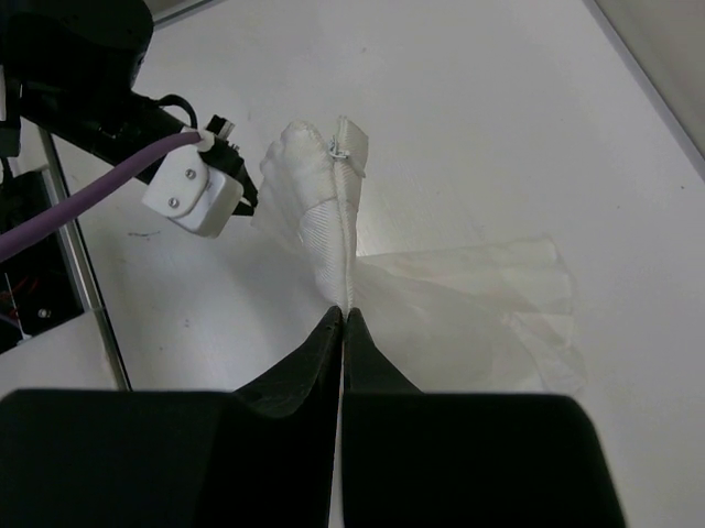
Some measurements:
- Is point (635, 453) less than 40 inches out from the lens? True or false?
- true
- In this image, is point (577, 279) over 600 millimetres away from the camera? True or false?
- false
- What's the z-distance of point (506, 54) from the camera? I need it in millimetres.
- Estimated at 542 millimetres.
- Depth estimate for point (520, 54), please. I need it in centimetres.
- Maybe 54.1 centimetres.
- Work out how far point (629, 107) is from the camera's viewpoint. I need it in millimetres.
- It's 520 millimetres away.
